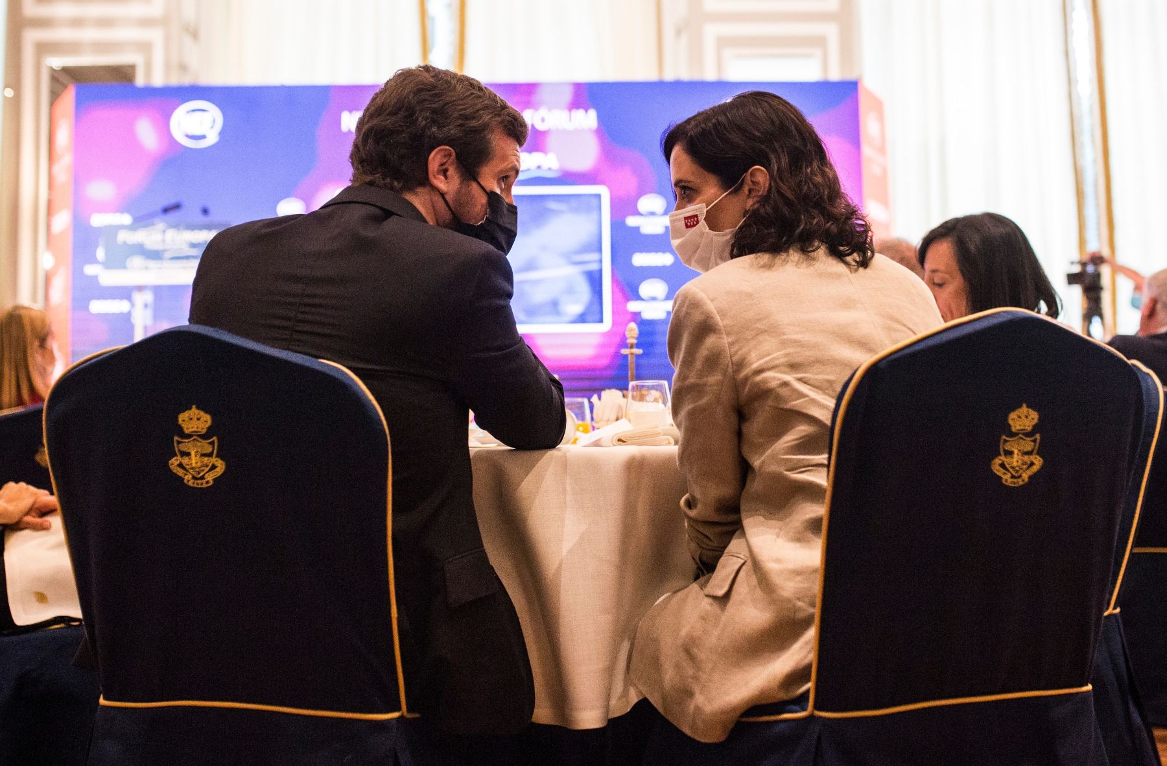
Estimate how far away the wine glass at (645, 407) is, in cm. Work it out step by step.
Edges: (648, 380), (648, 427)
Real size ~ 8.2 cm
Size in pixels = 427 - 380 = 47 px
Focal length ~ 950 px
Depth = focal length * real size / size in pixels = 950 * 8.2 / 47 = 165.7 cm
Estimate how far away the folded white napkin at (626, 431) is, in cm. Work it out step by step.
Edges: (576, 435), (679, 433)
Real size ~ 16.9 cm
Size in pixels = sqrt((679 - 576)**2 + (435 - 433)**2) = 103 px
Depth = focal length * real size / size in pixels = 950 * 16.9 / 103 = 155.9 cm
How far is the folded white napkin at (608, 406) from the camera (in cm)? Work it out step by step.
Edges: (608, 389), (608, 424)
Real size ~ 7.1 cm
Size in pixels = 424 - 389 = 35 px
Depth = focal length * real size / size in pixels = 950 * 7.1 / 35 = 192.7 cm
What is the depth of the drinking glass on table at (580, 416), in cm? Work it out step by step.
Edges: (576, 397), (583, 433)
Real size ~ 7.7 cm
Size in pixels = sqrt((583 - 576)**2 + (433 - 397)**2) = 37 px
Depth = focal length * real size / size in pixels = 950 * 7.7 / 37 = 197.7 cm
